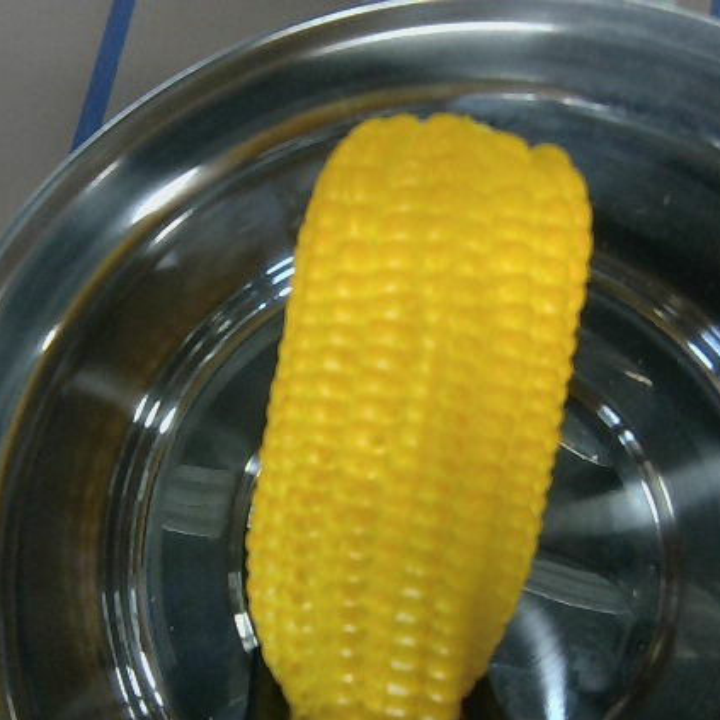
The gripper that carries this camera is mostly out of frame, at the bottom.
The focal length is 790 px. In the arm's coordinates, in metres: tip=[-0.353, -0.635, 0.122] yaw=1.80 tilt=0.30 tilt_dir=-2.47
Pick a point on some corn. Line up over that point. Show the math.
Corn: pixel (445, 242)
Going straight down, the gripper lands at: (361, 693)
Error right in the picture ~ 0.018 m
Error up in the picture ~ 0.076 m
Picture right, in the arm's axes = (cos(yaw), sin(yaw)) = (cos(1.80), sin(1.80)) = (-0.227, 0.974)
Picture up, in the arm's axes = (-sin(yaw), cos(yaw)) = (-0.974, -0.227)
Move = error right * picture right + error up * picture up = 0.018 * (-0.227, 0.974) + 0.076 * (-0.974, -0.227) = (-0.078, 0.000) m
Goal = tip + move = (-0.353, -0.635) + (-0.078, 0.000) = (-0.431, -0.635) m
Length of the move = sqrt((-0.078)**2 + 0.000**2) = 0.078 m
Already lined up (within 0.02 m)? 0.078 >= 0.02, so no
